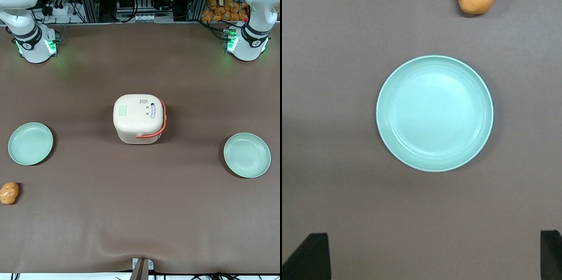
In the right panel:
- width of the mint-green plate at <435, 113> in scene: 19.9 cm
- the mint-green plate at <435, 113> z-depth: 61.9 cm
